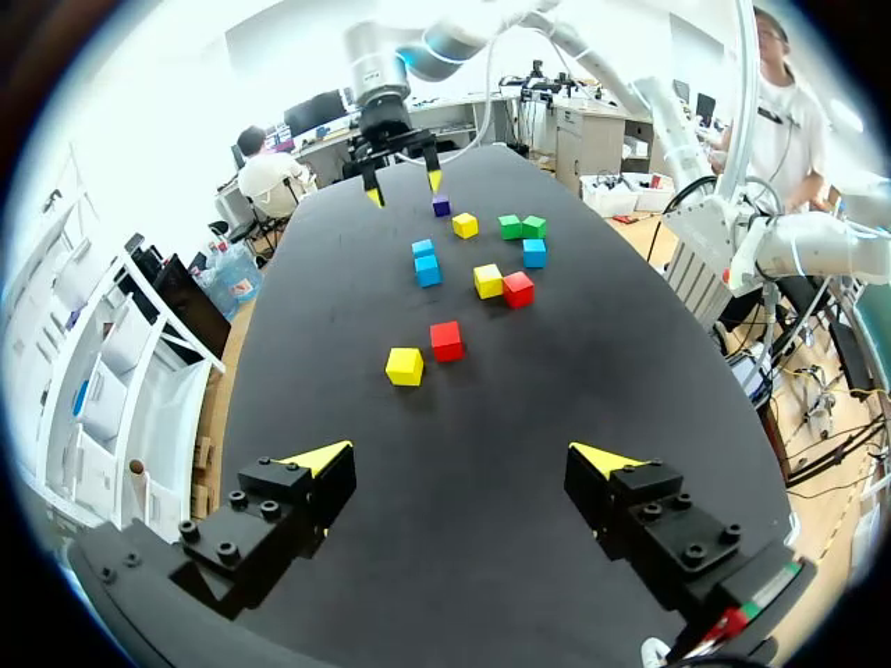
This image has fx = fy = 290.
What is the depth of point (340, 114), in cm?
204.4
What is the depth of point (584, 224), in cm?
47.0
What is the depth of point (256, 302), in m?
0.466
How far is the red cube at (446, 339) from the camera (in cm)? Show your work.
True size ≈ 4.3 cm
Endpoints: (444, 322), (450, 361)
Size in pixels = sqrt((450 - 444)^2 + (361 - 322)^2) = 39 px
Depth = focal length * true size / size in pixels = 290 * 4.3 / 39 = 32.0 cm
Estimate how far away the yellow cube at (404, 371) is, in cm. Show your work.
True size ≈ 3.9 cm
Endpoints: (404, 348), (404, 384)
Size in pixels = 384 - 348 = 36 px
Depth = focal length * true size / size in pixels = 290 * 3.9 / 36 = 31.4 cm
